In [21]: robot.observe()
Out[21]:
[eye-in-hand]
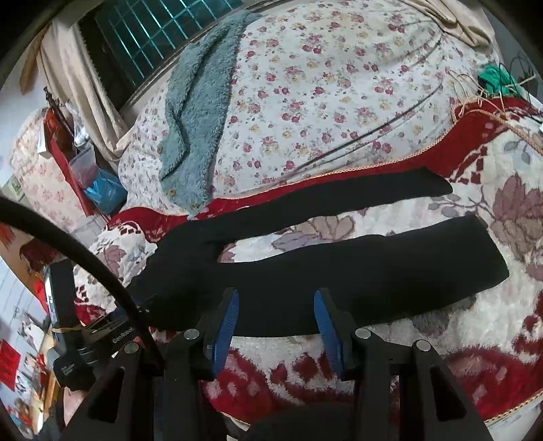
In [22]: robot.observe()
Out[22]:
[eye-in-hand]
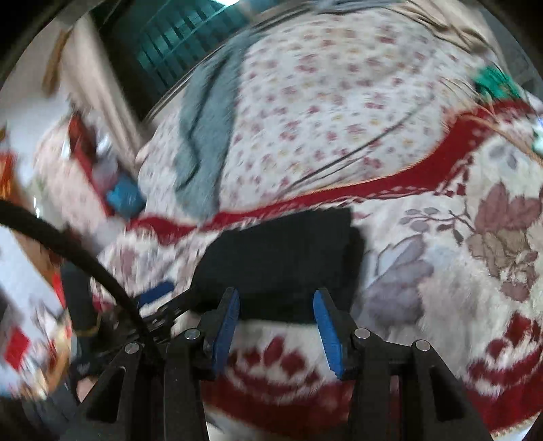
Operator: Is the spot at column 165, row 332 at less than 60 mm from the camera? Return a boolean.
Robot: False
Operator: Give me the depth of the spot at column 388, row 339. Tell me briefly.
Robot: Somewhere near 158 mm.
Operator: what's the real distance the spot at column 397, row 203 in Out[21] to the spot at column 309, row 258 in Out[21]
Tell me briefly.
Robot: Straight line: 170 mm.
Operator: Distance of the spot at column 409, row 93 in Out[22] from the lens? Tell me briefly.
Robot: Close to 339 mm.
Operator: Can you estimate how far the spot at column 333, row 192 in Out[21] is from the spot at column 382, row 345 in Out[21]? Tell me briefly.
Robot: I get 320 mm.
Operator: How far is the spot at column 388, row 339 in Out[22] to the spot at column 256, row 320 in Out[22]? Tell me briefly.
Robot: Best guess: 155 mm.
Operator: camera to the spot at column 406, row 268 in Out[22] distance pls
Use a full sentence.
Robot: The spot at column 406, row 268 in Out[22] sits about 199 mm away.
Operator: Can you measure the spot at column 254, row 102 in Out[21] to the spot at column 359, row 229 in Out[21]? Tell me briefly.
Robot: It comes to 466 mm.
